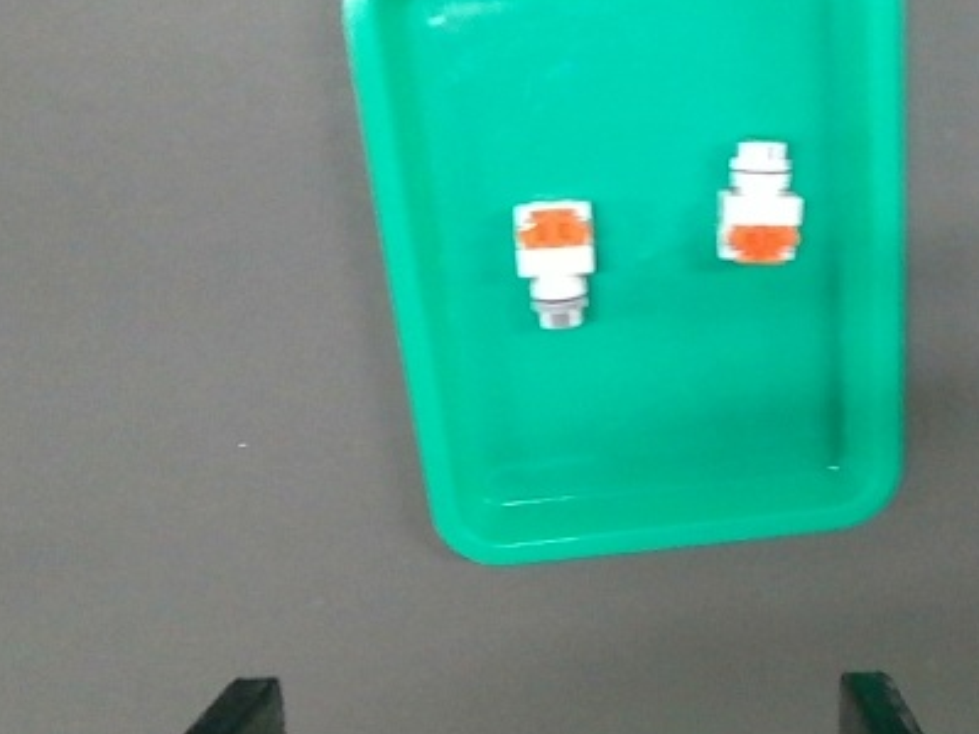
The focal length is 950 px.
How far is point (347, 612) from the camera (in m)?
0.581
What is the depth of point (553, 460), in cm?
55.3
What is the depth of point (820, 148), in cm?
50.2
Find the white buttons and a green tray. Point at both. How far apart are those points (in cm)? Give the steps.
White buttons: pixel (548, 261), depth ≈ 48.6 cm
Green tray: pixel (644, 440), depth ≈ 55.2 cm
Offset across the image ≈ 10.8 cm
Depth offset = 55.2 - 48.6 = 6.6 cm
Total distance = √(offset across the image² + depth offset²) = √(10.8² + 6.6²) = 12.7 cm
